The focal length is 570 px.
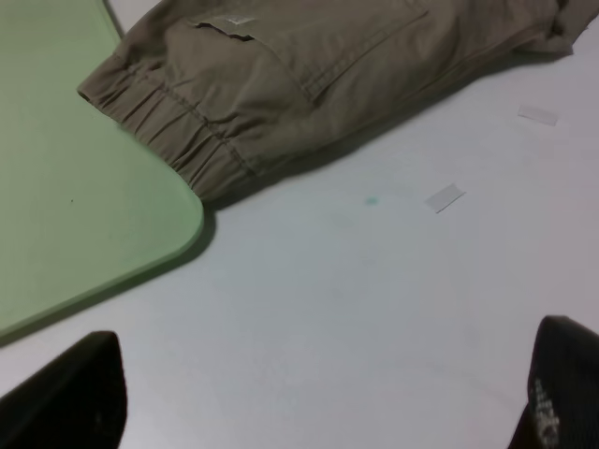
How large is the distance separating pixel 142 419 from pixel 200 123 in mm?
196

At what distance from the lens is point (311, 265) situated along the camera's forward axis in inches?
15.23

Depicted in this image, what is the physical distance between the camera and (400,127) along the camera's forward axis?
444 millimetres

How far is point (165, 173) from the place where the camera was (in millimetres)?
427

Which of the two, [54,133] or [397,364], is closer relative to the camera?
[397,364]

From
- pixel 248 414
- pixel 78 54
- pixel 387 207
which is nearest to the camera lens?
pixel 248 414

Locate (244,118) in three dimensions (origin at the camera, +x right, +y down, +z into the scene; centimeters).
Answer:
(-3.9, -7.3, 40.2)

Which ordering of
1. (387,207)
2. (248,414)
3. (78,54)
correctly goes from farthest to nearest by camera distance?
(78,54), (387,207), (248,414)

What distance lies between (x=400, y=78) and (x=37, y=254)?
290mm

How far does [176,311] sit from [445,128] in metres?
0.242

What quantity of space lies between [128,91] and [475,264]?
0.922ft

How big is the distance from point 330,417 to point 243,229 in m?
0.142

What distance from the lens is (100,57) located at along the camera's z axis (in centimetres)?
49.6

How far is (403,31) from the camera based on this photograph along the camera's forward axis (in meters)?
0.437

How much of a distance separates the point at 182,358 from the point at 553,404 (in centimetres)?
29.2

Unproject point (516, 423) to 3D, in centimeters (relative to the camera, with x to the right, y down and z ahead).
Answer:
(12.3, 11.4, 32.7)

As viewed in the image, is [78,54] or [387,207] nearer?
[387,207]

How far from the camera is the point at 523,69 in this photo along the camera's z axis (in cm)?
46.8

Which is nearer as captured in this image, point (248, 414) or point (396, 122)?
point (248, 414)

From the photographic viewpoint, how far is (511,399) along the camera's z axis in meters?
0.334

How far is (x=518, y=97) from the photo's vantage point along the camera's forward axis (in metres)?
0.453

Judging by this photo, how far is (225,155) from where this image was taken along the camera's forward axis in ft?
1.306

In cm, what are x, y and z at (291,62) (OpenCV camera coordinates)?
(-0.6, -11.5, 41.1)
